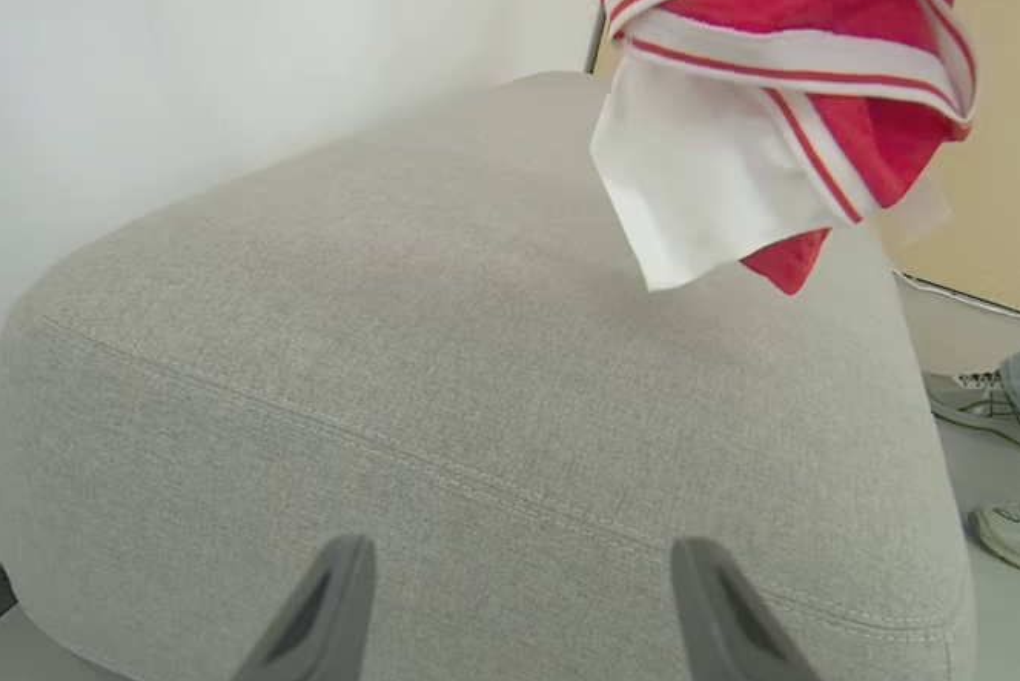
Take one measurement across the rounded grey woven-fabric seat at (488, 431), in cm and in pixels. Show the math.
Physical size ~ 49.9 cm
Opposite edges: (73, 253), (976, 642)
Size in pixels = sqrt((976 - 73)**2 + (642 - 253)**2) = 983 px
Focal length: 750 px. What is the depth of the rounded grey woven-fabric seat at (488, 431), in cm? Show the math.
Depth = focal length * physical size / size in pixels = 750 * 49.9 / 983 = 38.1 cm
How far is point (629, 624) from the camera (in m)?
0.331
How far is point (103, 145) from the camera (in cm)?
53.1
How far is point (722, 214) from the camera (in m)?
0.337
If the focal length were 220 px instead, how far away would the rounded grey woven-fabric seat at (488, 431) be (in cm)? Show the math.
Depth = focal length * physical size / size in pixels = 220 * 49.9 / 983 = 11.2 cm
